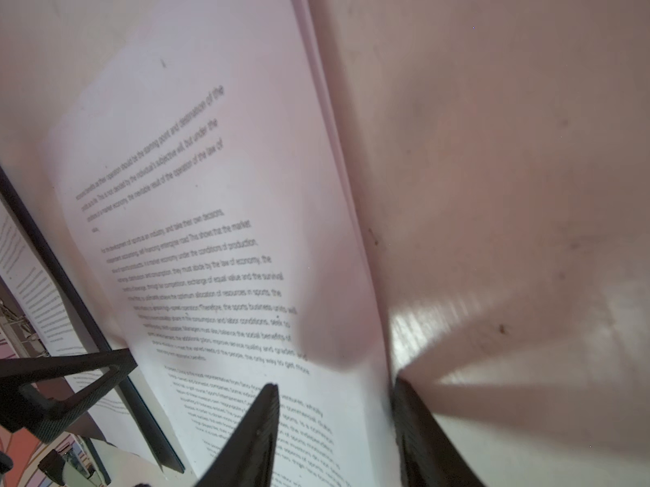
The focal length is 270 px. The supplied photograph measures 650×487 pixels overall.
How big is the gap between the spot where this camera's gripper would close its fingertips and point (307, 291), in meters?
0.04

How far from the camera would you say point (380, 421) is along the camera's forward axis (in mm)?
105

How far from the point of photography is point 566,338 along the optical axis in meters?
0.06

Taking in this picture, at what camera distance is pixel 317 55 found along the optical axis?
68 mm

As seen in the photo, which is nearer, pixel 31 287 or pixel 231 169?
pixel 231 169

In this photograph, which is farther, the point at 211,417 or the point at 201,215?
the point at 211,417

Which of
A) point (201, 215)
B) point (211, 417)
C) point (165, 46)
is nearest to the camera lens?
point (165, 46)

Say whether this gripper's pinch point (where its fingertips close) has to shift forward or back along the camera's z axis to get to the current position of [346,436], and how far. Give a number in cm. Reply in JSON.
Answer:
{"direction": "forward", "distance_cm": 2.5}

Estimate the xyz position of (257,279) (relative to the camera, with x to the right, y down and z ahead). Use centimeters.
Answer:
(-2.7, 1.3, 11.0)

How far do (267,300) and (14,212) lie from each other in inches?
10.51

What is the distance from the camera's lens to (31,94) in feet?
0.48

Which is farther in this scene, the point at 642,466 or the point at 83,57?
the point at 83,57

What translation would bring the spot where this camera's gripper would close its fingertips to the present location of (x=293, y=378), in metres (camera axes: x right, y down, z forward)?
(-0.015, 0.006, 0.029)

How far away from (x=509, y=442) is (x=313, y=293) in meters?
0.07

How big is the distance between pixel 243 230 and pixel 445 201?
7.1 centimetres

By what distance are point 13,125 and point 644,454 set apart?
1.036 feet

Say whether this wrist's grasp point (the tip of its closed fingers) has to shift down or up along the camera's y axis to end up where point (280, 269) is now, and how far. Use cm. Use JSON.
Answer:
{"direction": "up", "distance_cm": 4.1}

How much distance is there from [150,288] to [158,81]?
0.11 meters

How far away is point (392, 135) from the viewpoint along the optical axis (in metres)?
0.07

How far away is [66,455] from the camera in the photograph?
18.91 inches

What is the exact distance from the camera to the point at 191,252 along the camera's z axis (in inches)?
4.91

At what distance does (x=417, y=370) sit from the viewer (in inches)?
3.48

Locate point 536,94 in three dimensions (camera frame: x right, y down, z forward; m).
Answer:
(0.040, -0.027, 0.051)

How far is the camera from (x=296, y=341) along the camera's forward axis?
0.372 ft

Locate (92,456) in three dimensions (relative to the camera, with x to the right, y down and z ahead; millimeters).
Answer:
(-426, 369, 515)

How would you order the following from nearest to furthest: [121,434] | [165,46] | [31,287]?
[165,46], [31,287], [121,434]

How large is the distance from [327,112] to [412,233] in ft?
0.12
